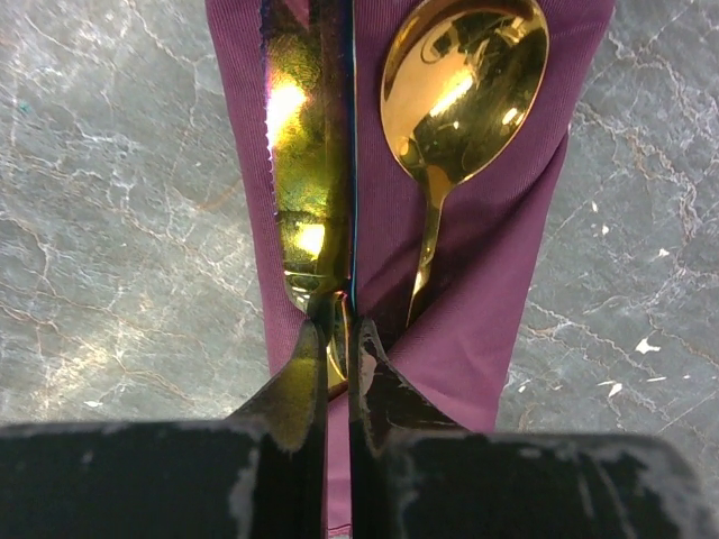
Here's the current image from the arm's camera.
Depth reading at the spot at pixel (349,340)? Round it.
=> 13 cm
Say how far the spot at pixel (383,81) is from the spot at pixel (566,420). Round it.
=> 17 cm
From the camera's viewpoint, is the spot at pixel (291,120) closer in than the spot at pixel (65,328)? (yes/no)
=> yes
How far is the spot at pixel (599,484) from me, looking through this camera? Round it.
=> 3 cm
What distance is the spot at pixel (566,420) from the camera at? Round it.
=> 22 cm
